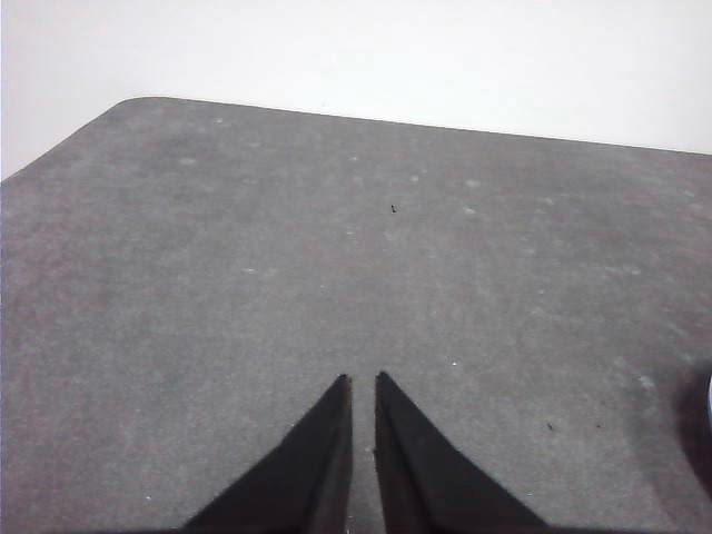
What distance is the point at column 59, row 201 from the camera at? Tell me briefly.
Along the camera's viewing axis, the point at column 59, row 201 is 16.8in out.
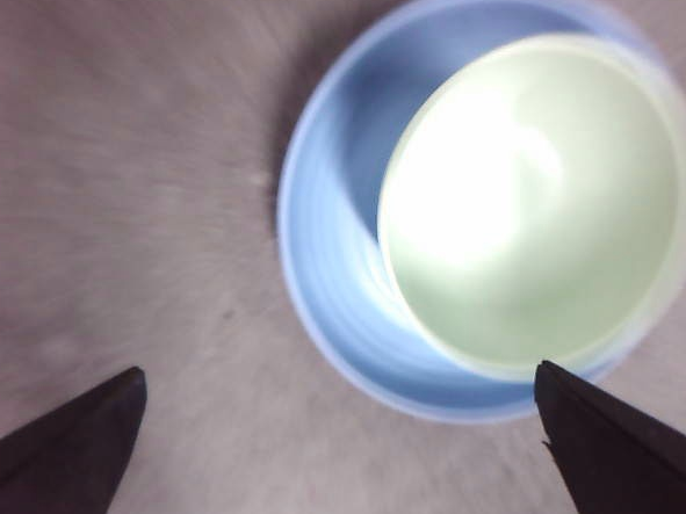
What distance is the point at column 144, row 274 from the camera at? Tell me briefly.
Along the camera's viewing axis, the point at column 144, row 274 is 9.9in out.
